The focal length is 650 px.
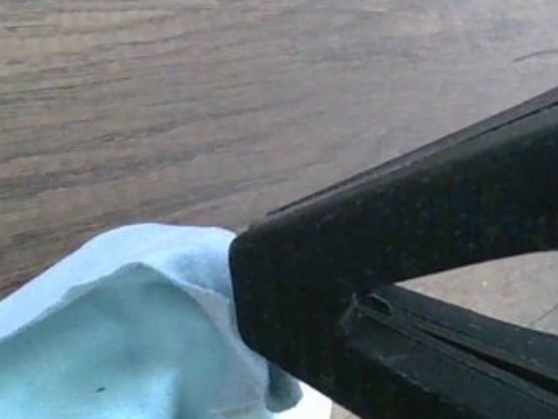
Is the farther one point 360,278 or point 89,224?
point 89,224

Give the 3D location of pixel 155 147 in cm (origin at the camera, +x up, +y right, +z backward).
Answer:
(1.8, -3.5, -18.3)

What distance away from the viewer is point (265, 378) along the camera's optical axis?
0.08 m

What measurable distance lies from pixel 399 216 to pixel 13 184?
11.9 cm

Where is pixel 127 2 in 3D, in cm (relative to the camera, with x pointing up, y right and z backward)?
(6.3, -4.6, -19.4)

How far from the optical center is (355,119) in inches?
9.53

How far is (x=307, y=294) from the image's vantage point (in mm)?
70

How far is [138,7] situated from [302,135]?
0.222 ft

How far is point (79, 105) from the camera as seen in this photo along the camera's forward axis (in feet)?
0.56

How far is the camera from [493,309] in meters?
0.25

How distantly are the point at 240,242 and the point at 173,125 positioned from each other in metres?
0.12

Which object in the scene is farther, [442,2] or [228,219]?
[442,2]

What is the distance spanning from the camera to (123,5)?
0.19 metres

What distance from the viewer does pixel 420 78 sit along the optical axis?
0.914 feet

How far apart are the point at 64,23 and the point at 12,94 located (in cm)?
2.9

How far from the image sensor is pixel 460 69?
0.30m

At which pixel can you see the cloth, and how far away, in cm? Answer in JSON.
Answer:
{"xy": [91, 357], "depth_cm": 13.2}

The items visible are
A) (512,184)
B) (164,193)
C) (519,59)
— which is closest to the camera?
(512,184)
